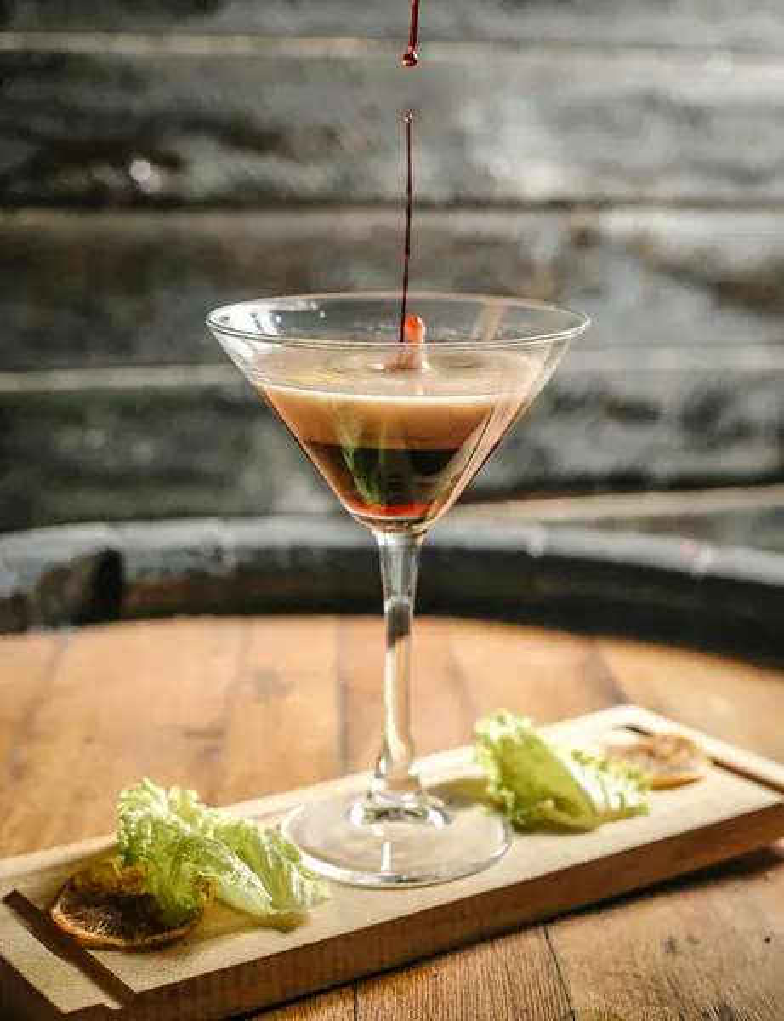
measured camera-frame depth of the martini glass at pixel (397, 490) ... 0.619 meters
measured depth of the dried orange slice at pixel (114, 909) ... 0.555 meters
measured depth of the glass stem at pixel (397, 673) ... 0.630 meters
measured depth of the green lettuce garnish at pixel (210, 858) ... 0.555 meters
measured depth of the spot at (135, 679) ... 0.758 meters
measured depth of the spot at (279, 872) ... 0.563 meters
